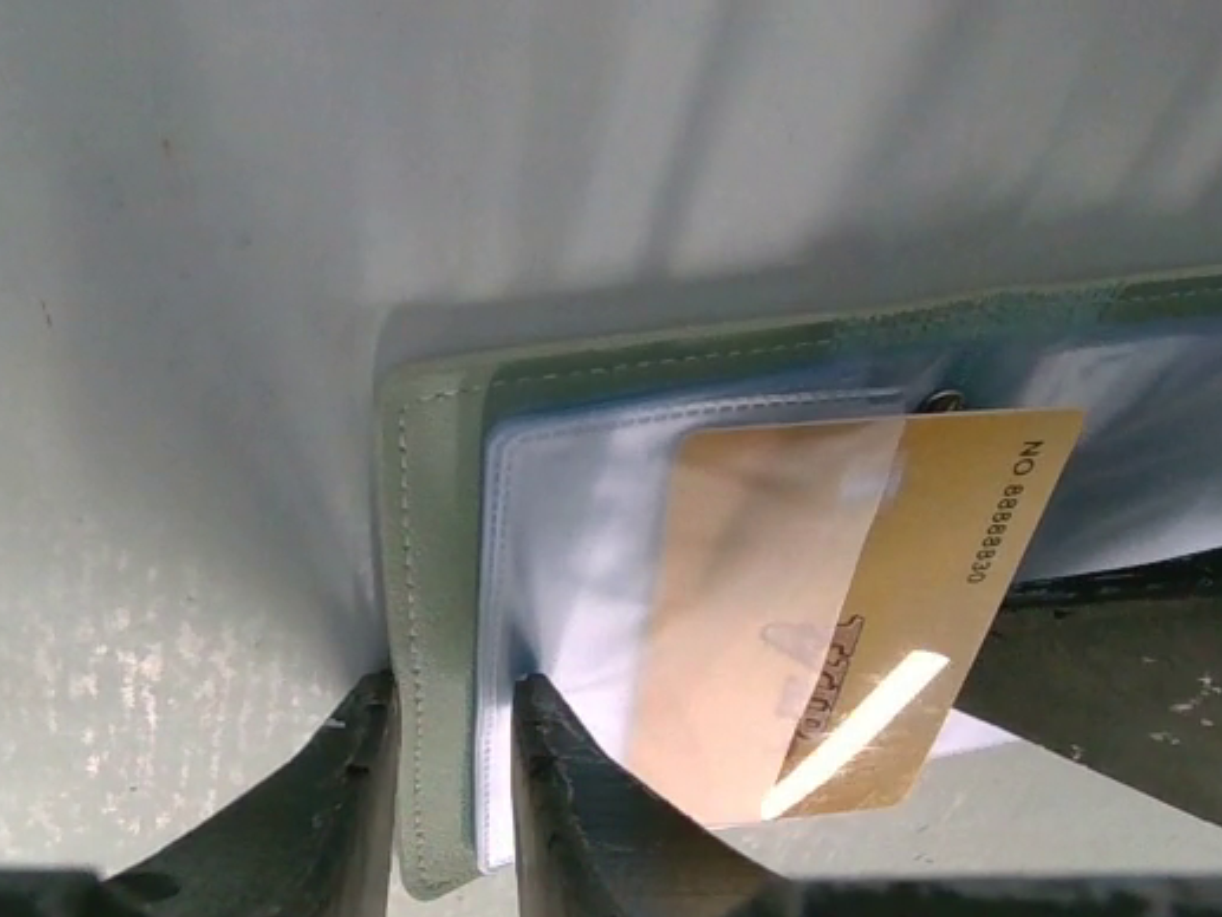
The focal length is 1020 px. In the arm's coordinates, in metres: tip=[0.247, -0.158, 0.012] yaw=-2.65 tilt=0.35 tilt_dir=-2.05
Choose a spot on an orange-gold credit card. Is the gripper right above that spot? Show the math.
Orange-gold credit card: at (852, 525)
Going straight down, the gripper lands at: (449, 685)
Error right in the picture ≈ 0.056 m
Error up in the picture ≈ 0.023 m
Picture right, in the arm's axes = (cos(yaw), sin(yaw)) = (cos(-2.65), sin(-2.65)) = (-0.882, -0.472)
Picture up, in the arm's axes = (-sin(yaw), cos(yaw)) = (0.472, -0.882)
Move = error right · picture right + error up · picture up = 0.056 · (-0.882, -0.472) + 0.023 · (0.472, -0.882) = (-0.039, -0.047) m
Goal = tip + move = (0.247, -0.158) + (-0.039, -0.047) = (0.208, -0.205) m
Distance to move = √((-0.039)² + (-0.047)²) = 0.061 m
Lined up (within 0.02 m)? 0.061 ≥ 0.02, so no
